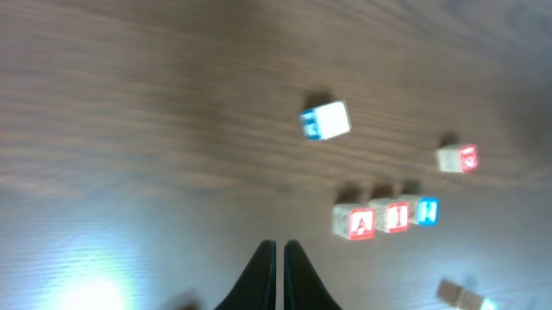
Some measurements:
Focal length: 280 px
What's the range from the camera to the block at 324,120?

0.260 m

Estimate the physical length of the block at 324,120 from the picture.

0.044 m

Does a 0.02 m opening suffice to grasp the block at 324,120 across its width? True or false?

False

